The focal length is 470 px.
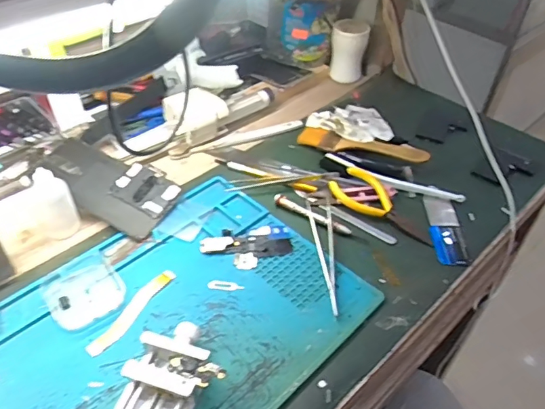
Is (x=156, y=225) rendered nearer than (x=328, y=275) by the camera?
No

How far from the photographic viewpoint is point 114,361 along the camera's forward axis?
40.0 centimetres

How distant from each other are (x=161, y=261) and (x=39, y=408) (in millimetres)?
164

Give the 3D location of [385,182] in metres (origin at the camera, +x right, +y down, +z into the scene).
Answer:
(0.134, -0.026, 0.558)

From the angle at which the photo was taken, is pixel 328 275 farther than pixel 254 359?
Yes

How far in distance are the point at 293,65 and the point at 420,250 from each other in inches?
15.04

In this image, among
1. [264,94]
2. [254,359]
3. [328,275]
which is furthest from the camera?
[264,94]

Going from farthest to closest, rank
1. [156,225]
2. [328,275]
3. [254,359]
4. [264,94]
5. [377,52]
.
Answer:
[377,52], [264,94], [156,225], [328,275], [254,359]

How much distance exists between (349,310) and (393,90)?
0.411 metres

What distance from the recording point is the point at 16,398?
377mm

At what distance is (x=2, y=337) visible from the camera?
1.349 feet

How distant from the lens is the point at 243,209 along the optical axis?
0.534m

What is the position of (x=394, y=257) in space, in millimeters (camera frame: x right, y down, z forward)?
(127, 56, 493)

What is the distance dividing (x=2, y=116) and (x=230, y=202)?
36.8 centimetres

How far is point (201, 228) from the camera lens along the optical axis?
510 mm

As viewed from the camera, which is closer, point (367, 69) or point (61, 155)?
point (61, 155)

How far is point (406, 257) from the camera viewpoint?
493 millimetres

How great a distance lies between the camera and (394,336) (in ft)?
1.397

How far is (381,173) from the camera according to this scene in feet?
1.890

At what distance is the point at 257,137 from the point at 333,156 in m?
0.113

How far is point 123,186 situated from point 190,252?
4.50 inches

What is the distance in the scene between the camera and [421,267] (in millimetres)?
484

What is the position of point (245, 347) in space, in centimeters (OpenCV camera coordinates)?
(-2.4, 12.6, 41.3)
